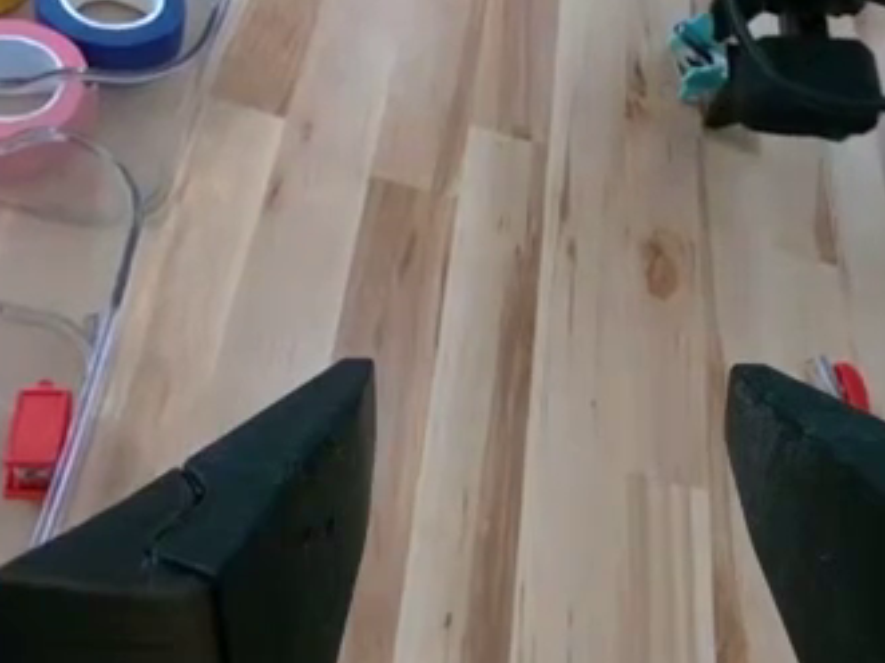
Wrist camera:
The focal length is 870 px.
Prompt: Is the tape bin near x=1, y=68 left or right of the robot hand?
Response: left

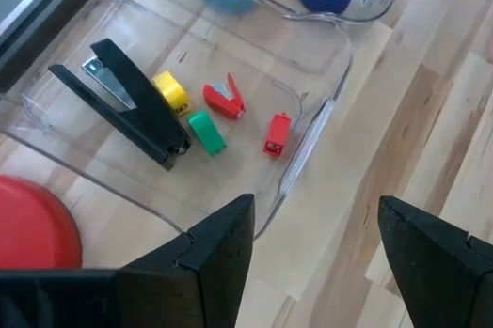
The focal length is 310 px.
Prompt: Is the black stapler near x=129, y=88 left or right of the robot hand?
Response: left

